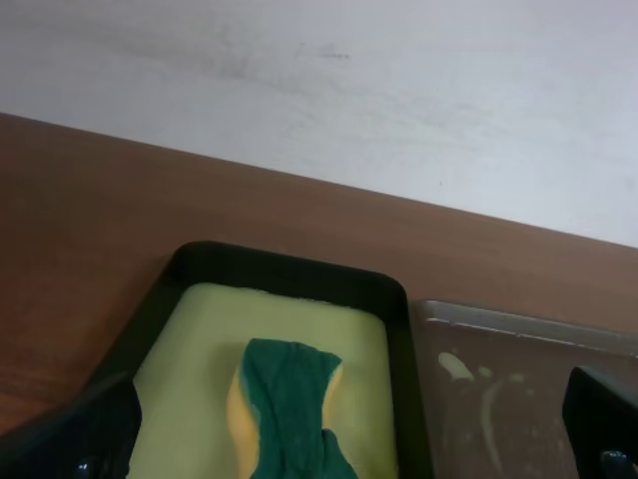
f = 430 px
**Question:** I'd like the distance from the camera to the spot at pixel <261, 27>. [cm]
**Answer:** approx. 54.1 cm

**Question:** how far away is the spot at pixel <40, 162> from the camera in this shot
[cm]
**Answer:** approx. 52.9 cm

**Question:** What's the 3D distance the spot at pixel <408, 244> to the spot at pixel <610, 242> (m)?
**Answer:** approx. 0.370 m

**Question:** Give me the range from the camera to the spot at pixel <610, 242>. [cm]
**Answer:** approx. 64.0 cm

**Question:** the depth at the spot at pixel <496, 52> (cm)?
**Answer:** approx. 52.3 cm

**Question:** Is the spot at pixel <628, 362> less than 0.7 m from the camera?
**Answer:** yes

